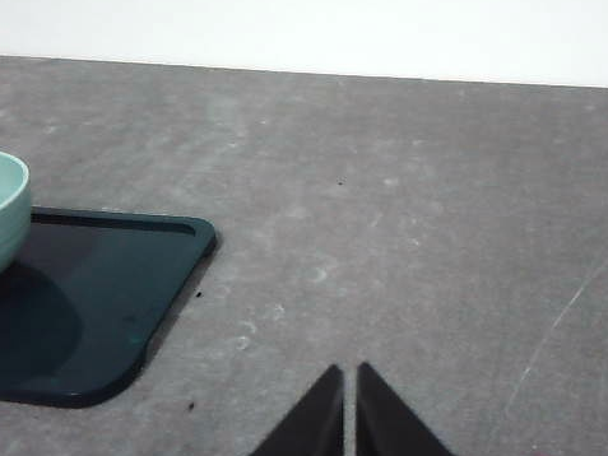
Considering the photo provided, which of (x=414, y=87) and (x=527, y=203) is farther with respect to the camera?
(x=414, y=87)

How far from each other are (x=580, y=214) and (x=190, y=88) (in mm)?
447

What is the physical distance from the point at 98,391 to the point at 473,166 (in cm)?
34.0

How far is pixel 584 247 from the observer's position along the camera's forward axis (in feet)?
1.206

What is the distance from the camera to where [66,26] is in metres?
0.751

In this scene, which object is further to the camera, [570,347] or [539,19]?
[539,19]

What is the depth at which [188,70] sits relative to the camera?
73.0cm

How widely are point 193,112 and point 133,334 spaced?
345 mm

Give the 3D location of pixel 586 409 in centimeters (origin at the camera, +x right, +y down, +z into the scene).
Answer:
(13.0, 8.4, 25.4)

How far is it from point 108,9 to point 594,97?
22.72 inches

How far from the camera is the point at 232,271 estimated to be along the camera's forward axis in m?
0.360

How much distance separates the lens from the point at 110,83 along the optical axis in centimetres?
69.0

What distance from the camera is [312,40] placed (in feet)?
2.260

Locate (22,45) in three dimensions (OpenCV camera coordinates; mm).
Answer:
(-360, -235, 778)

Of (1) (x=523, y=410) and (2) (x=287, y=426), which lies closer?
(2) (x=287, y=426)

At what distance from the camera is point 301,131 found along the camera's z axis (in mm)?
552

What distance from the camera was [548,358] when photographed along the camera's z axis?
0.283m

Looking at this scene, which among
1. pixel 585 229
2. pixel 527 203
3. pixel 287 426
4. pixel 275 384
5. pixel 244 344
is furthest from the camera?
pixel 527 203

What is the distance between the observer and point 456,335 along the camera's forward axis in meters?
0.301

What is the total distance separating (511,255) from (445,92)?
0.330 metres

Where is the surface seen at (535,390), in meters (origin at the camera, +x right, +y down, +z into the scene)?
(0.111, 0.078, 0.266)

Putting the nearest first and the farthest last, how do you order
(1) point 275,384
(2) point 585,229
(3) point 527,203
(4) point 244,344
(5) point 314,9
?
(1) point 275,384 < (4) point 244,344 < (2) point 585,229 < (3) point 527,203 < (5) point 314,9

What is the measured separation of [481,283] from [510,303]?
0.077 feet
